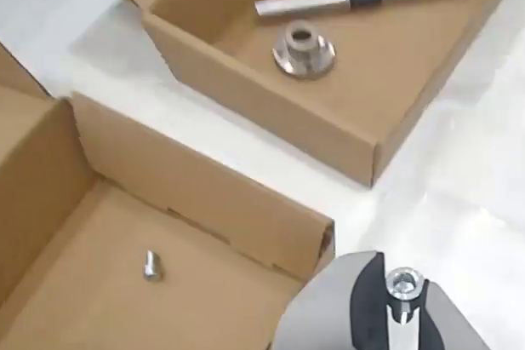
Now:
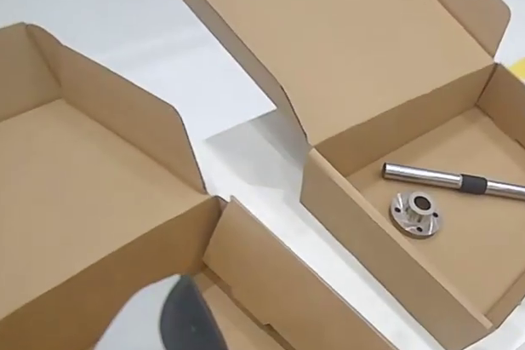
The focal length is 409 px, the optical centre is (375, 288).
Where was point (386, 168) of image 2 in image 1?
[258, 9]
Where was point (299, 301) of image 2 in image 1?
[175, 176]
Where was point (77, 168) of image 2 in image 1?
out of view
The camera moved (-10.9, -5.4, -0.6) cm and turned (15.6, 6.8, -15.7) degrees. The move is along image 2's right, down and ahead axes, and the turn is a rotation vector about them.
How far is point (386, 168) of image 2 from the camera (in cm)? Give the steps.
Same point in image 1: (258, 9)
Lens distortion: too large to triangulate
Estimated depth: about 43.8 cm
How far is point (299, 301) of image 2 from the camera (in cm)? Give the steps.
Same point in image 1: (175, 176)
Lens distortion: small
With the camera's turn undone = (175, 176) rotated by (-15.6, -6.8, 15.7) degrees = (148, 229)
Shift in x = 148 - 299 = -151 px
Pixels from centre = 148 - 375 = -227 px
Depth = (focal length * move right - pixels from centre * move ahead) / shift = (409 * (-10.9) - (-227) * (-0.6)) / (-151) = (-4458.1 - 136.2) / (-151) = -4594.3 / (-151) = 30.4 cm
